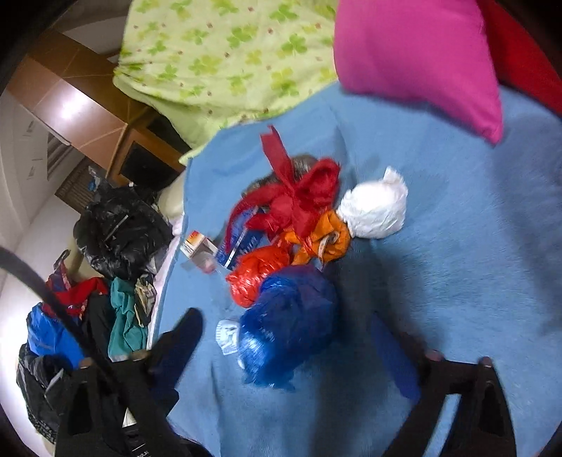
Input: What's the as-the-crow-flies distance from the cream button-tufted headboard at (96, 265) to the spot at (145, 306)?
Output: I can't tell, because I don't see any cream button-tufted headboard.
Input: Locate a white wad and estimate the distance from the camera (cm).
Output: (372, 207), 14.1 centimeters
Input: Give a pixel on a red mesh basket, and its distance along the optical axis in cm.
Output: This image doesn't seem to have a red mesh basket in it.
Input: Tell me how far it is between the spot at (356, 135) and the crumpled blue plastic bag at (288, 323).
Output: The distance of the spot at (356, 135) from the crumpled blue plastic bag at (288, 323) is about 26.7 centimeters.
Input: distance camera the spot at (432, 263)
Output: The distance from the camera to the spot at (432, 263) comes out to 13.7 centimeters.
